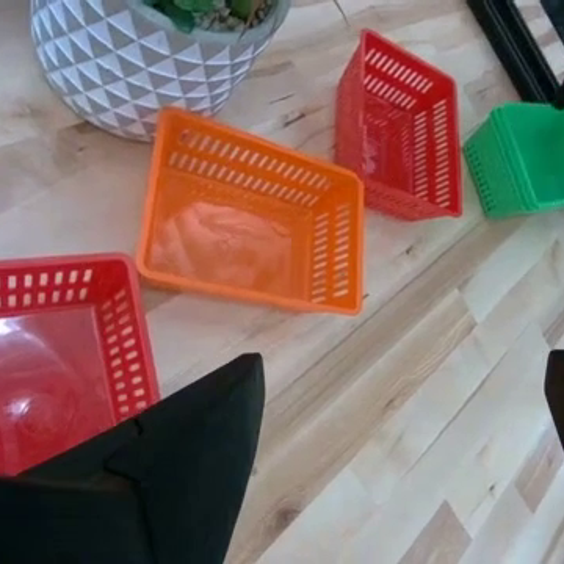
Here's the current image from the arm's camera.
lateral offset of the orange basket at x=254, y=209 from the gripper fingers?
My estimate is 3.7 in left.
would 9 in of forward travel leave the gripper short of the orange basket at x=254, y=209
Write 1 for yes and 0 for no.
1
